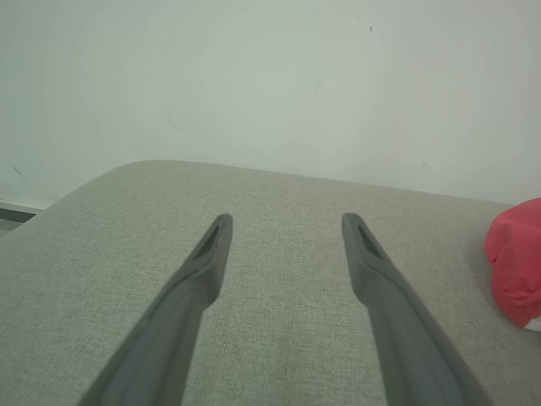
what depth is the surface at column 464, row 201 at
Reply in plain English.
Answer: The distance between the lens and the surface at column 464, row 201 is 43.5 cm.
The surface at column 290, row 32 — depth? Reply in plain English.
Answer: The distance between the lens and the surface at column 290, row 32 is 53.7 cm.
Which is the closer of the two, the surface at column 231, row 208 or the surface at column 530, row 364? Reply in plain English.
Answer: Of the surface at column 231, row 208 and the surface at column 530, row 364, nearest the camera position is the surface at column 530, row 364.
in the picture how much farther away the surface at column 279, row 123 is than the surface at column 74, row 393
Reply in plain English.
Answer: The distance from the camera to the surface at column 279, row 123 exceeds that to the surface at column 74, row 393 by 44.7 cm.
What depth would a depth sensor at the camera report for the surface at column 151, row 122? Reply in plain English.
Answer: In this image, the depth of the surface at column 151, row 122 is roughly 65.1 cm.
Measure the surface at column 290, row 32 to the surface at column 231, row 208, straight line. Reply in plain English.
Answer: Measured point to point, the surface at column 290, row 32 and the surface at column 231, row 208 are 39.5 cm apart.
